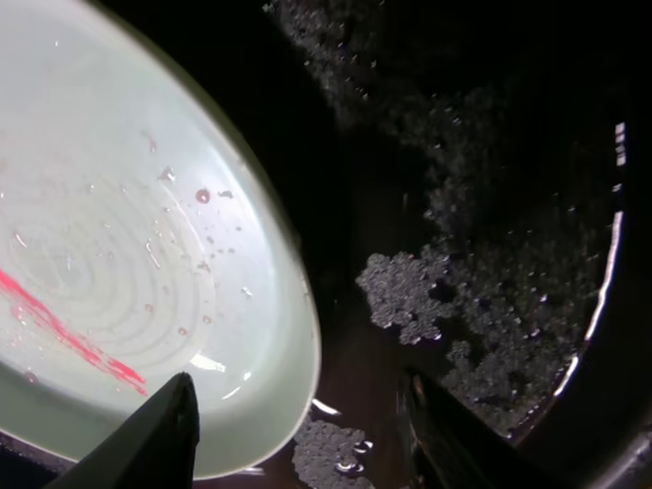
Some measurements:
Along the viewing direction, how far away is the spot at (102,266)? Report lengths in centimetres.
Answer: 13 centimetres.
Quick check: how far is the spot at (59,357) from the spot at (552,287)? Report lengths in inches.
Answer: 7 inches.
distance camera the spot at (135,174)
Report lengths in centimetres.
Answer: 11 centimetres.
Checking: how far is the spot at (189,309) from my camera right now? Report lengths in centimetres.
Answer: 13 centimetres.
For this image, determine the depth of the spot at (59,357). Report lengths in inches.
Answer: 6 inches.
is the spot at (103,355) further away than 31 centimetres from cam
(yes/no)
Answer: No.
